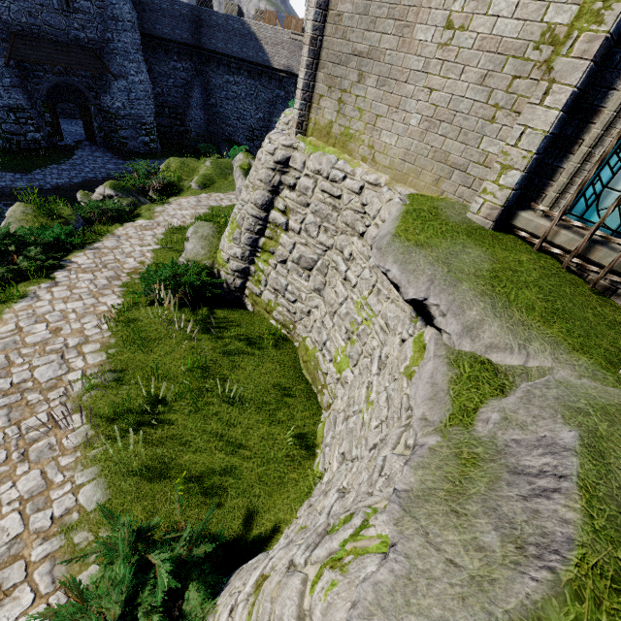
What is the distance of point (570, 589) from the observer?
134 centimetres

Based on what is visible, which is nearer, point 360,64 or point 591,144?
point 591,144

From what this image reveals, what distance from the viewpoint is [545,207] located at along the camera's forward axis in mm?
4438

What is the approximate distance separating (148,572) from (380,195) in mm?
6796

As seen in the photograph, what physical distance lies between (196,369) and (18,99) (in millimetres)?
27112

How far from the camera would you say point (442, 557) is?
5.56 feet

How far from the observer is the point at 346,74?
609 centimetres

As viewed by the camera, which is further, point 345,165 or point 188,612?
point 345,165

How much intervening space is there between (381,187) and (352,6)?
3.19 meters

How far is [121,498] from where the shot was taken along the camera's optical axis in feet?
15.7

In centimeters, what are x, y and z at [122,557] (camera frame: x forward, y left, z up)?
(351, 212, -279)

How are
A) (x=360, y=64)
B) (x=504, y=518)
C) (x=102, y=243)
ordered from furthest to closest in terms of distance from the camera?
(x=102, y=243) > (x=360, y=64) > (x=504, y=518)

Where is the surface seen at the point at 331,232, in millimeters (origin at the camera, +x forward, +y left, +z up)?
(6855, -461, 1725)

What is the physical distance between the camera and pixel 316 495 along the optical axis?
4.68 meters

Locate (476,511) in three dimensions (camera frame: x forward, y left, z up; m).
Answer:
(1.89, -1.01, -1.22)

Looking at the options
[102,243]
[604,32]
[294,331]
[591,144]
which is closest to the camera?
[604,32]

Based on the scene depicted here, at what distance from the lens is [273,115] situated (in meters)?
28.5

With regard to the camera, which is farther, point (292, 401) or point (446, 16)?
point (292, 401)

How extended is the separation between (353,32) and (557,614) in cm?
780

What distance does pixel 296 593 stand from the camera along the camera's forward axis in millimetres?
2109

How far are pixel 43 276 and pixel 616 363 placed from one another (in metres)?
11.7

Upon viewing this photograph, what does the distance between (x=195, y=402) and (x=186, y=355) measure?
4.51ft

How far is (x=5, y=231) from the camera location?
8.82 metres
